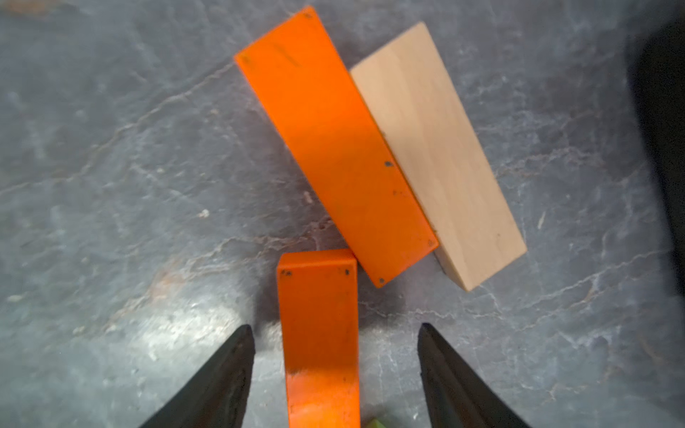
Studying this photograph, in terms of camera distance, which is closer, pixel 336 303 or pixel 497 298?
pixel 336 303

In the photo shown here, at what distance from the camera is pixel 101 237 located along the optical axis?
0.088 metres

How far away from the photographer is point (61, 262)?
0.088 m

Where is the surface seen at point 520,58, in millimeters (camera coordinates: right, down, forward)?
(74, -60, 100)

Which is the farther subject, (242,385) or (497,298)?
(497,298)

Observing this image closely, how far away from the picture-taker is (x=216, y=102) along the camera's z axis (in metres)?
0.086

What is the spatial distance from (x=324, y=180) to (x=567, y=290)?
0.131 metres

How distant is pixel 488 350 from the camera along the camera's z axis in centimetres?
12.2

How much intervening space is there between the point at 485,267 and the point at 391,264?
39 mm

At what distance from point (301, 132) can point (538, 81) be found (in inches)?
4.08

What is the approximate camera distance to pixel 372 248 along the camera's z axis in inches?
3.55

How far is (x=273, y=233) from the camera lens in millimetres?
96

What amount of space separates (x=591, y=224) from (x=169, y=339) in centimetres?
19.5

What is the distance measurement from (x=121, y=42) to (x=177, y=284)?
0.084 metres

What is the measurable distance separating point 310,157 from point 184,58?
5.7cm

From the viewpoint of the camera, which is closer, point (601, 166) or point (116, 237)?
point (116, 237)

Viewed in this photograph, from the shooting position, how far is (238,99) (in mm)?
87

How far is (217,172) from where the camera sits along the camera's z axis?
0.090 m

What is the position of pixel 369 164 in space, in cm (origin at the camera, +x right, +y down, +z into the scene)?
(0.9, -1.7, 8.6)

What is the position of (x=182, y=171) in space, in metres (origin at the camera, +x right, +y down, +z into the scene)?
(-0.060, -0.015, 0.088)

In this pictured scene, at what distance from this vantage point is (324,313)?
0.295ft
